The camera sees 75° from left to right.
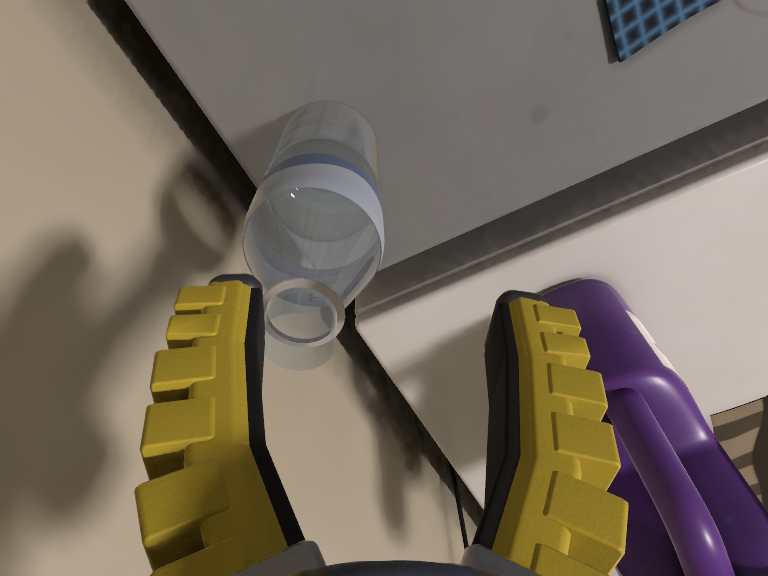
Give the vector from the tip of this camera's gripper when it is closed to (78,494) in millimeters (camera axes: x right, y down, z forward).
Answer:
(-117, 65, 70)

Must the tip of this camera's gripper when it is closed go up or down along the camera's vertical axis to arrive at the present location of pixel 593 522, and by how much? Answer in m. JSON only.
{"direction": "down", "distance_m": 0.021}

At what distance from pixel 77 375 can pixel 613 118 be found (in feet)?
1.142

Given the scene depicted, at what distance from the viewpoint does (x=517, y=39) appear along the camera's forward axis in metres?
0.308

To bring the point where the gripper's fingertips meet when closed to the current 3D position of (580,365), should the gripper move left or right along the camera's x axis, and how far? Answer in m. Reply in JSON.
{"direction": "right", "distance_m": 0.045}

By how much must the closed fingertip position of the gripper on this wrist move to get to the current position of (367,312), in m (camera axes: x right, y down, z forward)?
(-0.014, 0.007, 0.322)

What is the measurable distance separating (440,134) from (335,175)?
143mm

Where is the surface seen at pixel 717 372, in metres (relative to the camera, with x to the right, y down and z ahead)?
(0.323, 0.082, 0.482)

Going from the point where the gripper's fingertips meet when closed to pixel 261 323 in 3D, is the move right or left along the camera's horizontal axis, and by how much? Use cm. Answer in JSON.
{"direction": "left", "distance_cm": 2.8}

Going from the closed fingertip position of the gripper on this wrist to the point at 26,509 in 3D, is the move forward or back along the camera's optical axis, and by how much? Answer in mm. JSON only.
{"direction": "forward", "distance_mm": 51}

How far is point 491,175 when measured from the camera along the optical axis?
14.12 inches

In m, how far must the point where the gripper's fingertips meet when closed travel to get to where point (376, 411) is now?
0.420

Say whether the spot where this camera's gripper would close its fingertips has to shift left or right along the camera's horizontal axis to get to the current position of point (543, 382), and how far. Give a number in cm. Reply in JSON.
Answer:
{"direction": "right", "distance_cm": 3.4}

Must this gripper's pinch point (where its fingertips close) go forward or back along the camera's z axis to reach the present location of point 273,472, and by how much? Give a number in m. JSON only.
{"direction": "back", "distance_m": 0.041}

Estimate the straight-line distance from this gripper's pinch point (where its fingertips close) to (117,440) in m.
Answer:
0.159

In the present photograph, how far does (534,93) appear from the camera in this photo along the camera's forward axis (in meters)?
0.327

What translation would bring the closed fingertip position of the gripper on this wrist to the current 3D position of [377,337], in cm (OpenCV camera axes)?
(-0.5, 2.9, 32.2)

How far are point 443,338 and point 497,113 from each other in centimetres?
19.9

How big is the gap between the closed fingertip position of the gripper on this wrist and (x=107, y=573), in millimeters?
157

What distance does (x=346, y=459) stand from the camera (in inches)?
16.36
